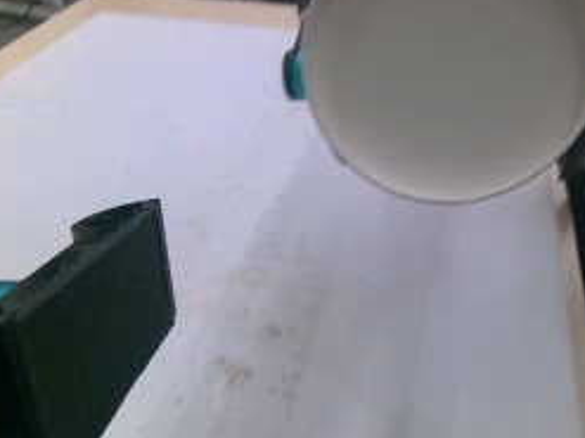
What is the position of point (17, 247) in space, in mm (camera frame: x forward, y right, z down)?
(351, -171, 18)

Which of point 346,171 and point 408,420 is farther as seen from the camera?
point 346,171

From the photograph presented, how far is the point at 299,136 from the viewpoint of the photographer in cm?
42.3

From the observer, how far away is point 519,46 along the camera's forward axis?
0.124 m

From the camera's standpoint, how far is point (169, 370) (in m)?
0.277

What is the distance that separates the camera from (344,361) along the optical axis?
0.889 feet

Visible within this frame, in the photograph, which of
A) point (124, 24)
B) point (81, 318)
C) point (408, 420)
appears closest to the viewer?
point (81, 318)

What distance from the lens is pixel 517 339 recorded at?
27.0cm

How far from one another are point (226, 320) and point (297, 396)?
6.3 cm

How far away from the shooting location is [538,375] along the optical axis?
0.833 feet

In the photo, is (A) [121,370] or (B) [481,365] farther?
(B) [481,365]

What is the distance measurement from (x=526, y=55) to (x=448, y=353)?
18.6cm

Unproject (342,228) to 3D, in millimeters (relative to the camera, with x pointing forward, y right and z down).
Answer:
(343, 34, 6)

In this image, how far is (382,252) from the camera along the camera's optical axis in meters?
0.325

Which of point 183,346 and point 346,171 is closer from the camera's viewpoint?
point 183,346

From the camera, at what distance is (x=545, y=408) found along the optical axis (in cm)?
24.1

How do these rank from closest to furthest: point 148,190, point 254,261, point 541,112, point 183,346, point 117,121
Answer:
point 541,112 < point 183,346 < point 254,261 < point 148,190 < point 117,121

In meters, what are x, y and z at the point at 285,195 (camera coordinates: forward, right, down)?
(0.371, -0.004, -0.017)

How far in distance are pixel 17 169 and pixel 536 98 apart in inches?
15.35

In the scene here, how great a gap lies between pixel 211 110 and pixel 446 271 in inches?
10.06

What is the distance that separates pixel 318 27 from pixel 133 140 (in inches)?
12.71

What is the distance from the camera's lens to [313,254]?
0.327 m

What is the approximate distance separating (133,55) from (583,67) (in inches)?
19.50
